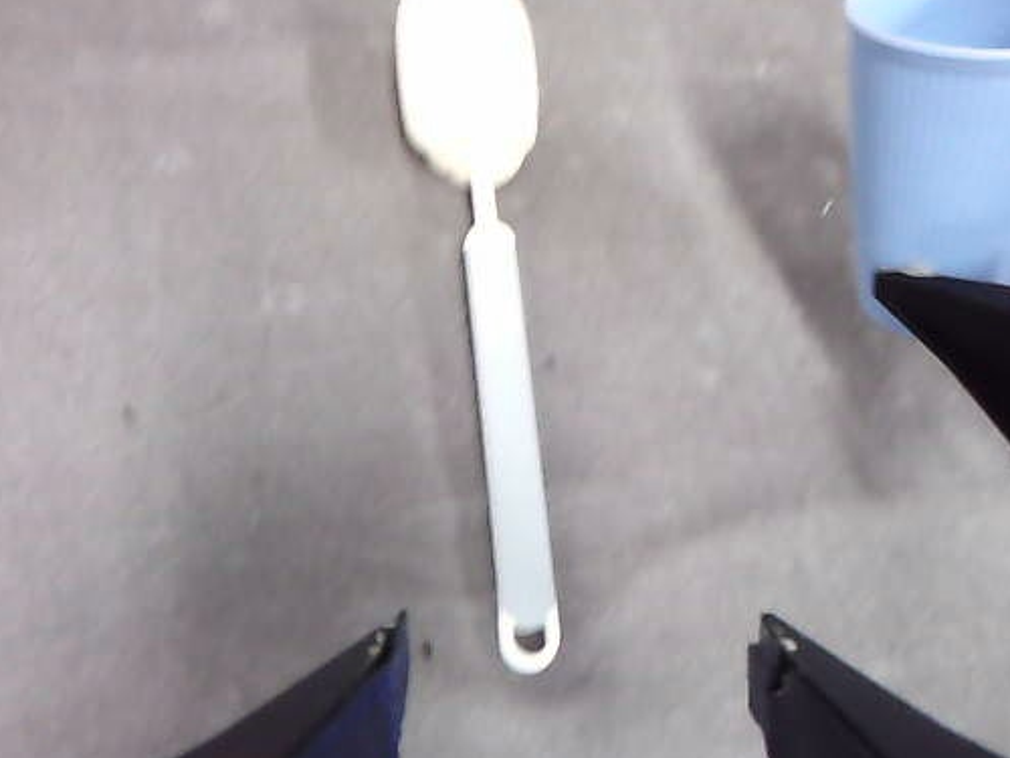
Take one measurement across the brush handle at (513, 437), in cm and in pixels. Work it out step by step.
Real size ≈ 1.8 cm
Edges: (484, 440), (536, 436)
Size in the image = √((536 - 484)² + (440 - 436)²) = 52 px
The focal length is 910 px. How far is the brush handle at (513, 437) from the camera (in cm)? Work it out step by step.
Distance = focal length · real size / size in the image = 910 · 1.8 / 52 = 31.5 cm
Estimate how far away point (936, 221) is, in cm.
29.4
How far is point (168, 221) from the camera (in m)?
0.334
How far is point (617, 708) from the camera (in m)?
0.296
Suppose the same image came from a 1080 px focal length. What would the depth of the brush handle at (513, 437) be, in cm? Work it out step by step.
Distance = focal length · real size / size in the image = 1080 · 1.8 / 52 = 37.4 cm
